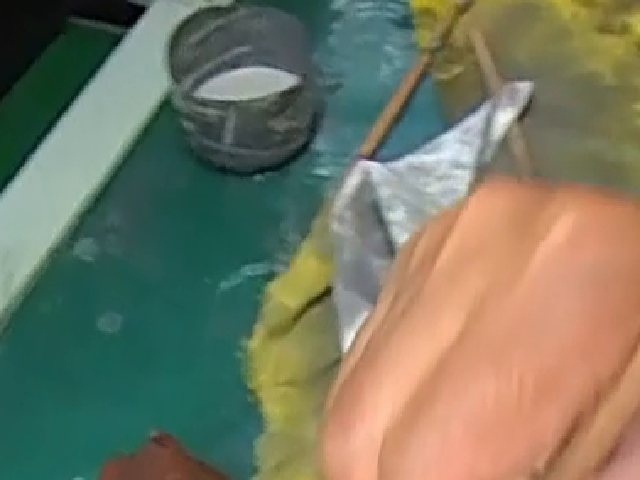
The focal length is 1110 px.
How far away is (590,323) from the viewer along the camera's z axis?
17.1 cm

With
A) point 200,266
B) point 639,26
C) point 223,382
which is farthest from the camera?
point 639,26

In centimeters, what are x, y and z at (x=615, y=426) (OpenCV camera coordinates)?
(4.7, 3.0, 17.7)

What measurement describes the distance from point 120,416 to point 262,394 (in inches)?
2.38

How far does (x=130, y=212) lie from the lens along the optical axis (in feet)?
1.71

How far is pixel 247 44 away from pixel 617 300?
39.3 cm

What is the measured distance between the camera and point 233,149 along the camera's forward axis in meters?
0.51

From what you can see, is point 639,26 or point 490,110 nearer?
point 490,110

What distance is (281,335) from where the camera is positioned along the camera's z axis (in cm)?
44.4

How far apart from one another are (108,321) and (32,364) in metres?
0.04

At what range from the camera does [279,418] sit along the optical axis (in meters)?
0.43

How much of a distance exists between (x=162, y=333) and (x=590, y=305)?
1.062 feet

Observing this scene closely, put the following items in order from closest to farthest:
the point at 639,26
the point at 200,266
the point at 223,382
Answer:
the point at 223,382, the point at 200,266, the point at 639,26

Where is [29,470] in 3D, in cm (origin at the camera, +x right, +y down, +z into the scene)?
(-11.5, 9.2, 43.6)

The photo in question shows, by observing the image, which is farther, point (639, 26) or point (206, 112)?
point (639, 26)

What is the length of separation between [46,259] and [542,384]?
0.37m

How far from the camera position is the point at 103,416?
1.470 feet

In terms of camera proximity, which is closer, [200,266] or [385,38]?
[200,266]

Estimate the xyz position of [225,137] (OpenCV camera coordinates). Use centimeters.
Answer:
(-4.3, -4.7, 50.4)

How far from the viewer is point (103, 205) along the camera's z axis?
52.3cm

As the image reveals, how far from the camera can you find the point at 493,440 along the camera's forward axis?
16.9 cm

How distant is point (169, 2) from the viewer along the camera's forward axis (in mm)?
630

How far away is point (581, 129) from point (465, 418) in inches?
14.46
